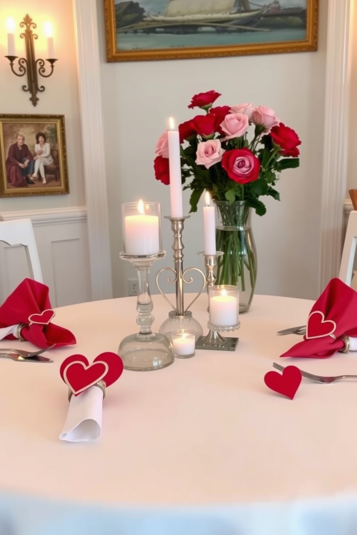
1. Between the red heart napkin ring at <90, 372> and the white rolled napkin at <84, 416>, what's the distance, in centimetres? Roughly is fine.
about 11 cm
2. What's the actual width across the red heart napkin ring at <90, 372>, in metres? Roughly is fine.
about 0.10 m
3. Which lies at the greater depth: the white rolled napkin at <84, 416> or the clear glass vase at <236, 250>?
the clear glass vase
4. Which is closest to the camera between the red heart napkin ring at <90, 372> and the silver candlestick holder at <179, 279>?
the red heart napkin ring
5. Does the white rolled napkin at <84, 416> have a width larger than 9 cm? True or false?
false
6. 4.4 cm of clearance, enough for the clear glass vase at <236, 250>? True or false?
false
